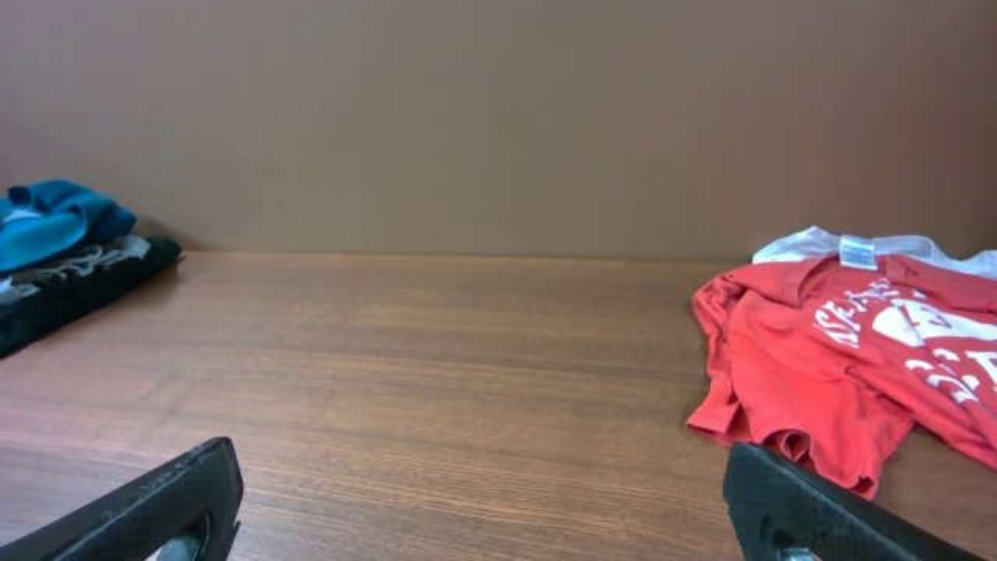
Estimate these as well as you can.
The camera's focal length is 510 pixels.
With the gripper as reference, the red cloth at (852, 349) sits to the right.
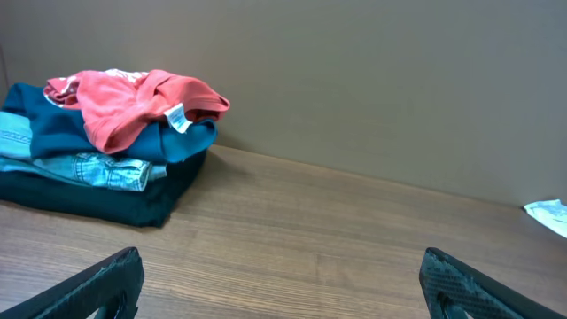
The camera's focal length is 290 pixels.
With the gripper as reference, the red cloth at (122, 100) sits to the left.
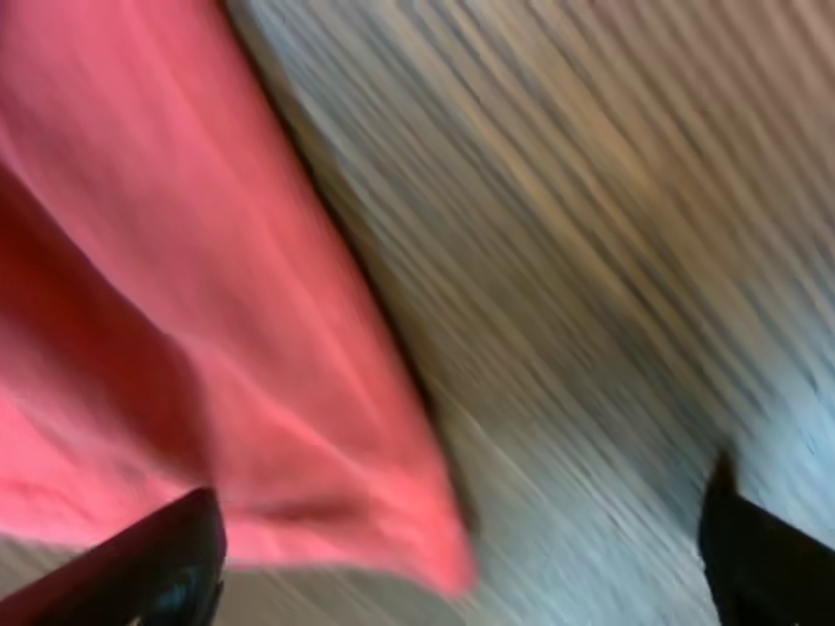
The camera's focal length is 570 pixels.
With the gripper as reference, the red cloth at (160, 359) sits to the left.
